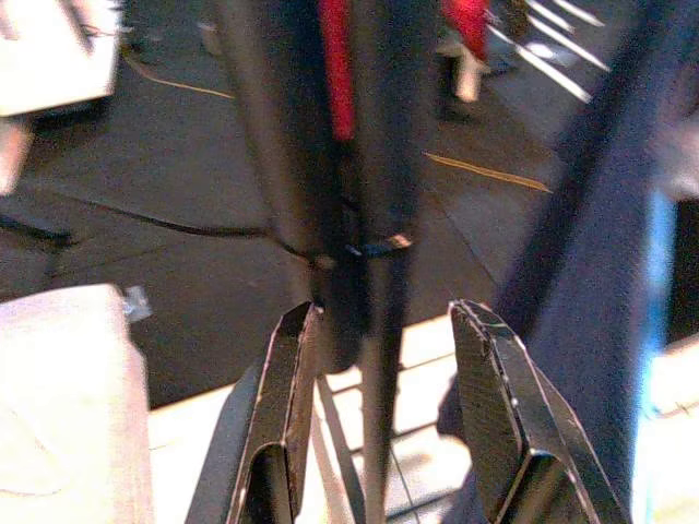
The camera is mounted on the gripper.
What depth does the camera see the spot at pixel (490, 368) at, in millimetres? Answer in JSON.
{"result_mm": 81}
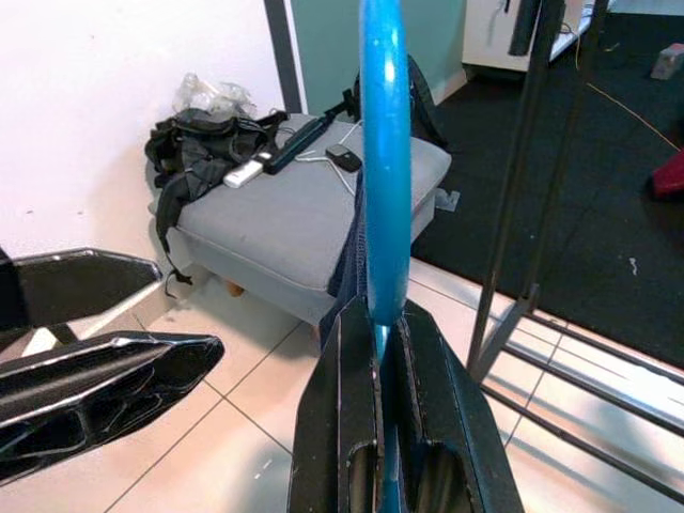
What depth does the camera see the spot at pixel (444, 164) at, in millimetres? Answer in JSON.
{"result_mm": 1024}
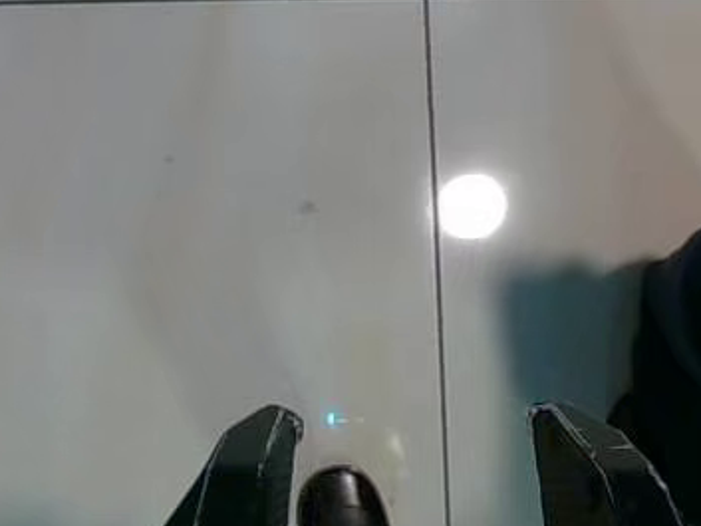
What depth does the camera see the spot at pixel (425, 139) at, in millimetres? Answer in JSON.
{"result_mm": 646}
